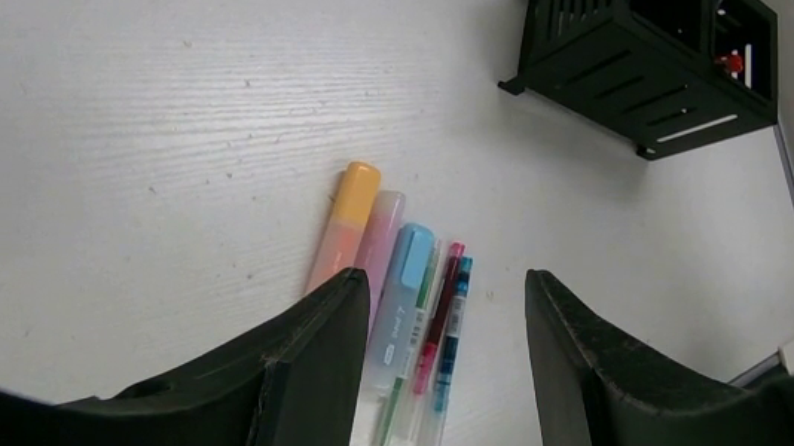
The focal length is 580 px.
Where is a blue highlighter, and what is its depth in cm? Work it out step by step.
Pixel: (390, 341)
Edges: (376, 389), (419, 224)
Apparent span = √((419 - 376)² + (389 - 224)²) = 171 px
Physical span ≈ 11.3 cm
Depth = focal length × physical span / apparent span = 580 × 11.3 / 171 = 38.3 cm
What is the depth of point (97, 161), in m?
0.32
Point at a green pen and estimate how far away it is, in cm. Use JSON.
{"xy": [385, 424], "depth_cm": 37.9}
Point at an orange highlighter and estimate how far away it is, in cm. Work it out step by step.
Pixel: (360, 185)
Edges: (328, 225), (362, 236)
Apparent span = √((362 - 328)² + (236 - 225)²) = 36 px
Physical span ≈ 2.3 cm
Depth = focal length × physical span / apparent span = 580 × 2.3 / 36 = 37.1 cm
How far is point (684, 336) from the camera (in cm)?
55.6
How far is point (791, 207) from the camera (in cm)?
70.3
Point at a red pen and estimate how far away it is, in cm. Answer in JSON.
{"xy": [428, 353], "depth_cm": 40.1}
